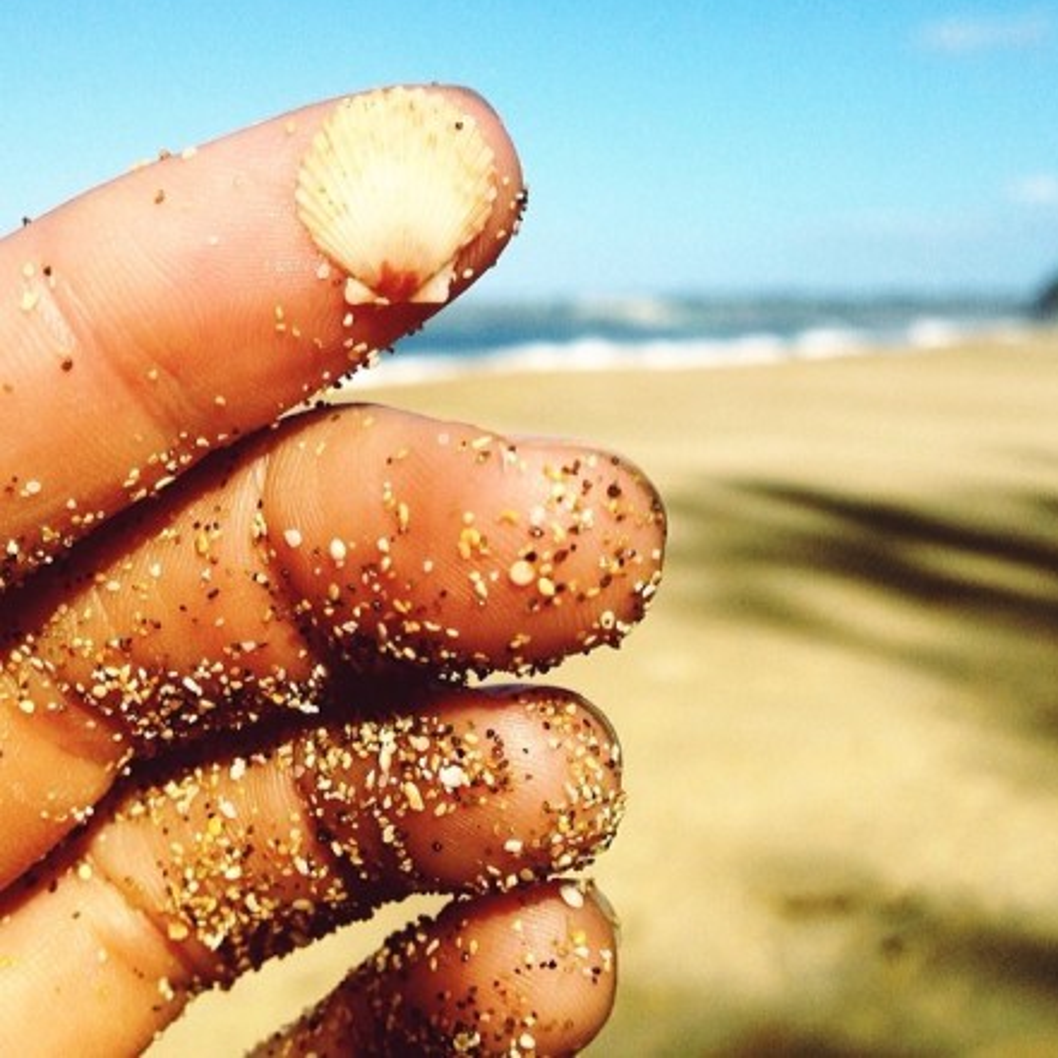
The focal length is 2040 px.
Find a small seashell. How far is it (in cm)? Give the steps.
Location: (397, 193)
Opposite edges: (380, 303), (411, 89)
Span in the image = √((411 − 380)² + (303 − 89)²) = 216 px
Actual span ≈ 1.5 cm
Distance from the camera = focal length × actual span / span in the image = 2040 × 1.5 / 216 = 14.2 cm
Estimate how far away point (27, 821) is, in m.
0.146
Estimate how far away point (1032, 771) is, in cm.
16.0
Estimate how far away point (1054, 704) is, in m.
0.164
